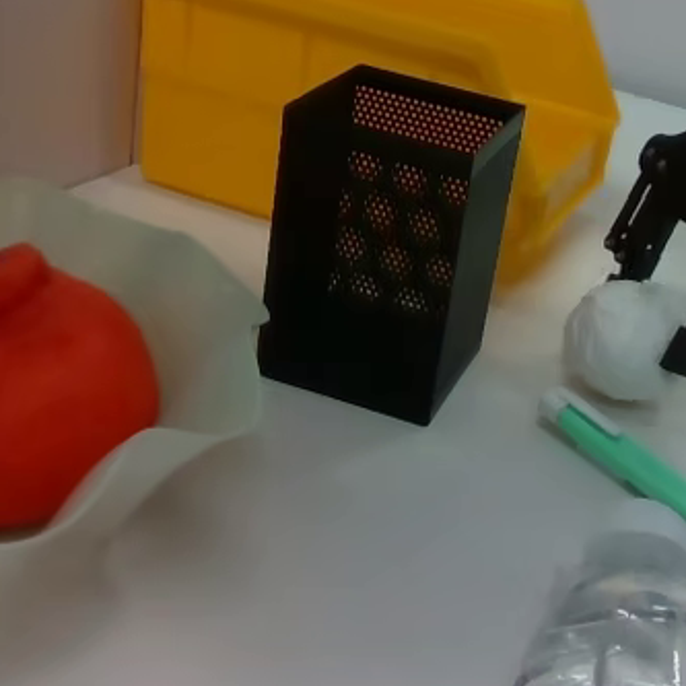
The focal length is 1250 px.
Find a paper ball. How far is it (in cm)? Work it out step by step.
Pixel: (623, 332)
Opposite edges: (608, 397), (640, 282)
Span in pixels = sqrt((640 - 608)**2 + (397 - 282)**2) = 119 px
Actual span ~ 4.8 cm
Depth = focal length * actual span / span in pixels = 1250 * 4.8 / 119 = 50.4 cm
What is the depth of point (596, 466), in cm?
46.6
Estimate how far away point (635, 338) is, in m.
0.49
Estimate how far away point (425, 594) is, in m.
0.39
